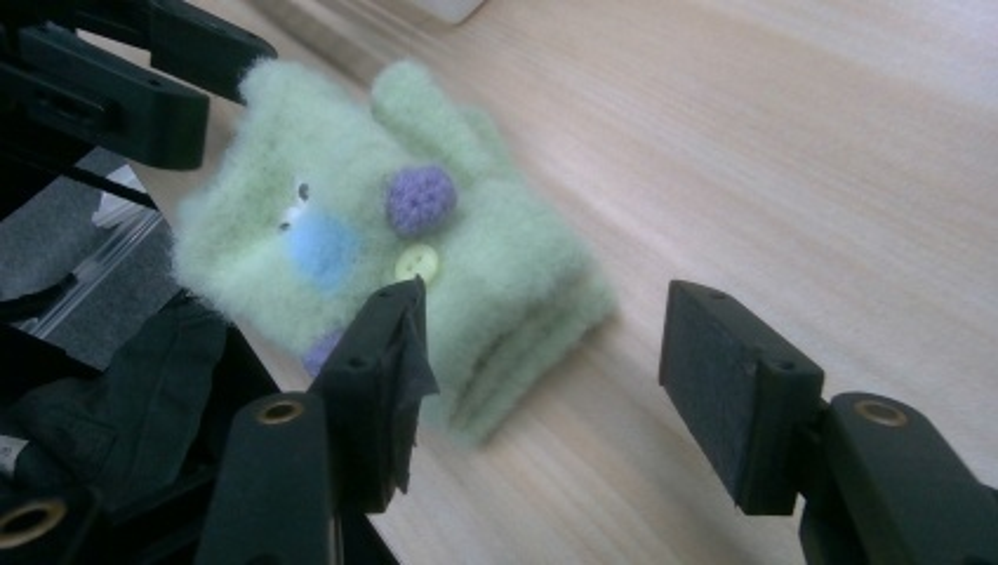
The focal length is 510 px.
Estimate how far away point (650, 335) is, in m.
0.14
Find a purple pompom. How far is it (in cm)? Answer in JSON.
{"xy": [410, 196], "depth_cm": 12.7}
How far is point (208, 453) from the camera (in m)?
0.26
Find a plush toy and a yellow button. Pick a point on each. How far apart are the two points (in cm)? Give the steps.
Plush toy: at (361, 198), depth ≈ 12.9 cm
Yellow button: at (417, 262), depth ≈ 12.5 cm
Difference in the image plane ≈ 2.2 cm
Depth difference = 12.9 - 12.5 = 0.4 cm
Distance = √(difference in the image plane² + depth difference²) = √(2.2² + 0.4²) = 2.2 cm
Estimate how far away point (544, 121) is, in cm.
17.5
